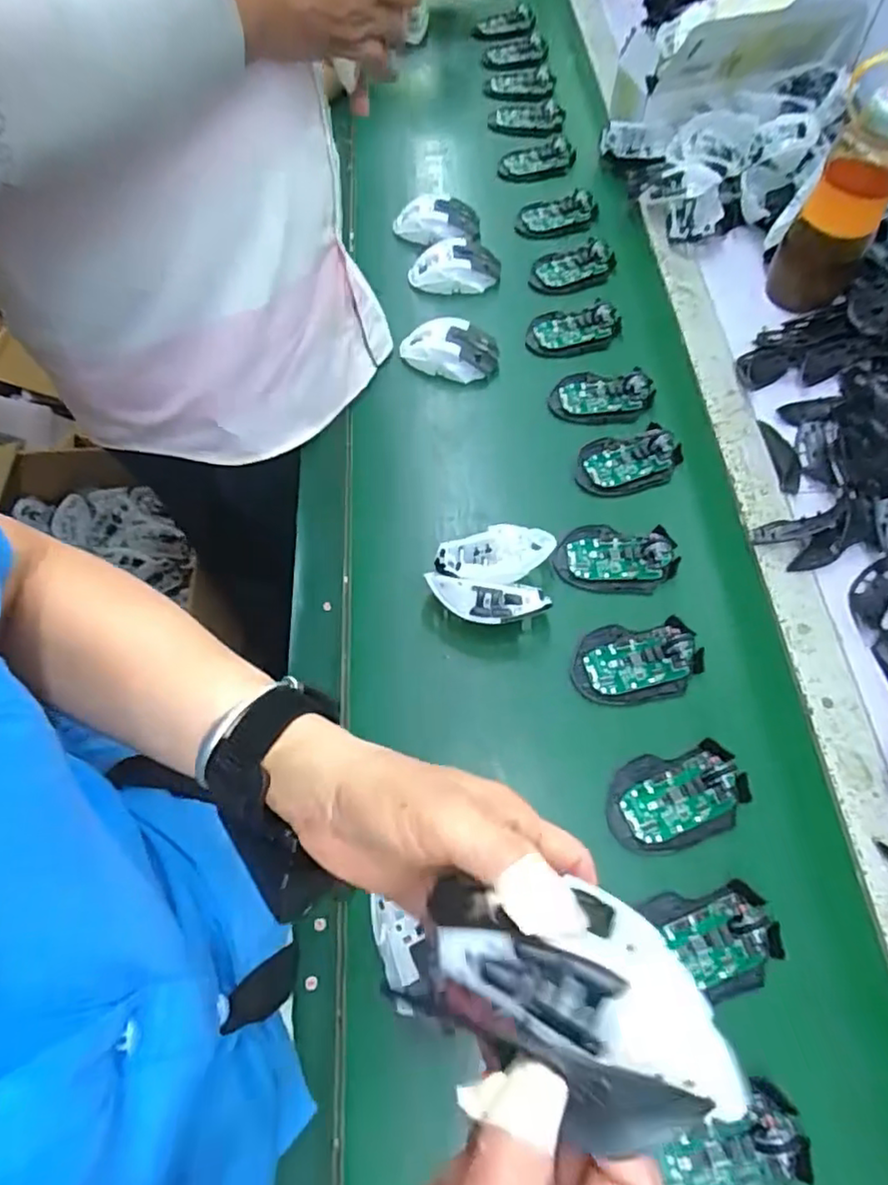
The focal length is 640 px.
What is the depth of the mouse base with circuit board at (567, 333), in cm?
77.2
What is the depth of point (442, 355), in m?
0.73
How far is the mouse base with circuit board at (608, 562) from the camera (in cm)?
62.0
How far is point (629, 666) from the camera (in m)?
0.56
